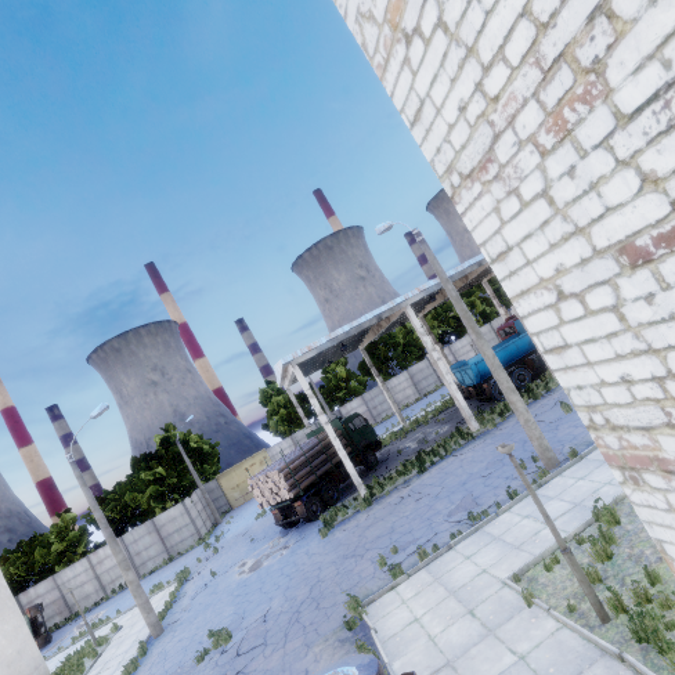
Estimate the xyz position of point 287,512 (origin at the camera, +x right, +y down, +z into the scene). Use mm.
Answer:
(-2744, 9616, 23787)

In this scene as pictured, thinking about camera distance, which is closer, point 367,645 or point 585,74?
point 585,74

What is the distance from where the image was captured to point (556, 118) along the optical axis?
12.5ft

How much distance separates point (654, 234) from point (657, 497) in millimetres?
3053

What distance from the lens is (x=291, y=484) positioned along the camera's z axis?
74.7 feet

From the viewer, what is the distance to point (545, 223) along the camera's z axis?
14.6 feet

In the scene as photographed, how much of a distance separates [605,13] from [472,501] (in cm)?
1409

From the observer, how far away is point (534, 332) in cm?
539

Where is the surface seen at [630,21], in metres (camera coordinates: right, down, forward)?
(1.94, -2.08, 3.00)

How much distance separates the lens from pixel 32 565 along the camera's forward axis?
3633 cm

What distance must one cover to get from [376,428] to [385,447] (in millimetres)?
13591

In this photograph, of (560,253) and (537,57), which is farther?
(560,253)

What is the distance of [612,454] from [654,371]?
60.6 inches

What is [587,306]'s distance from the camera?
4.45 m

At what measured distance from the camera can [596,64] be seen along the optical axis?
10.9 ft

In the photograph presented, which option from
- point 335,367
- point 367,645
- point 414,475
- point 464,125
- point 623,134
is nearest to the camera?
point 623,134

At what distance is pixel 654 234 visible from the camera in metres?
3.49

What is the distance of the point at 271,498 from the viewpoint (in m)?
23.7

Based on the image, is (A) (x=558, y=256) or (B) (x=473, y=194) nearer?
(A) (x=558, y=256)

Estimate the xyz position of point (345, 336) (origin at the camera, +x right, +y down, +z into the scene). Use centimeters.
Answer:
(41, 4, 2328)

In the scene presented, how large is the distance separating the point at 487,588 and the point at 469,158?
30.2 ft

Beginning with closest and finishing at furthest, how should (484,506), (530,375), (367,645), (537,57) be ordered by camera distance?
(537,57) < (367,645) < (484,506) < (530,375)

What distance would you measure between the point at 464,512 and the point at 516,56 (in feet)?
44.5
